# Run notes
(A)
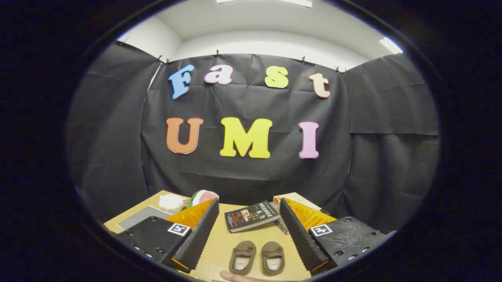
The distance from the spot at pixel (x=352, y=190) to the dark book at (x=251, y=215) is 35.1 inches.
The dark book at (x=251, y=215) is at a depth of 20.4 inches.
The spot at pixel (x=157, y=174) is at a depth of 32.5 inches.
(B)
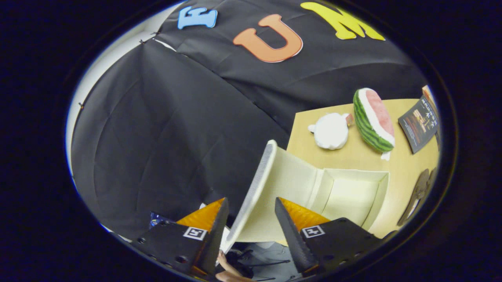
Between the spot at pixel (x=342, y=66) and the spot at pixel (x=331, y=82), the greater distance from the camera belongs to the spot at pixel (x=331, y=82).
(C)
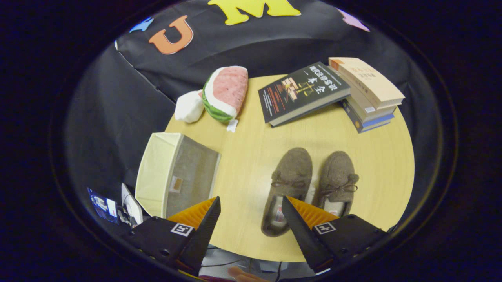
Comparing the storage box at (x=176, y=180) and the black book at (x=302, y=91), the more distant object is the black book.
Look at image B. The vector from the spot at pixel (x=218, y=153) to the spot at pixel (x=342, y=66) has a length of 37.2 inches.
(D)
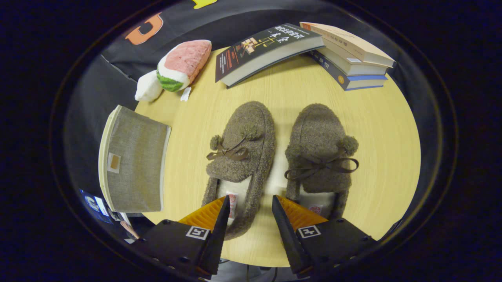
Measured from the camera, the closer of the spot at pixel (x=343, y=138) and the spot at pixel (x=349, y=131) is the spot at pixel (x=343, y=138).
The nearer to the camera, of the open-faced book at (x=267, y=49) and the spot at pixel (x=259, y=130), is the spot at pixel (x=259, y=130).
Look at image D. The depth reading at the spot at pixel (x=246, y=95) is 10.2 inches.
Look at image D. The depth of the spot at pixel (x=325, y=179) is 4.3 inches.
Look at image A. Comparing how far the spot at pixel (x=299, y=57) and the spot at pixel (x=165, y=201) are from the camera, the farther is the spot at pixel (x=299, y=57).
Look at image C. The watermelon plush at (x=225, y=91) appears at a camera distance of 14.6 inches.
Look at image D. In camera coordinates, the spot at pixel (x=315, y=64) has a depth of 9.5 inches.
